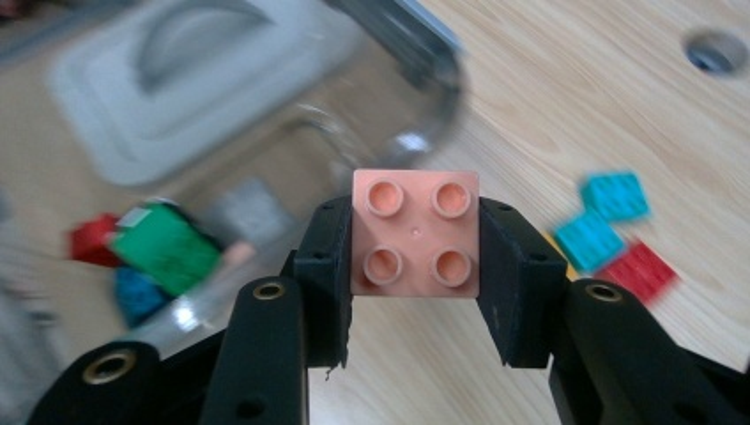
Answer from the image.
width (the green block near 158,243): 3.8 cm
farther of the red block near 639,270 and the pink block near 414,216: the red block
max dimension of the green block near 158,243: 5.6 cm
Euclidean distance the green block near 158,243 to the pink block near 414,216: 18.0 cm
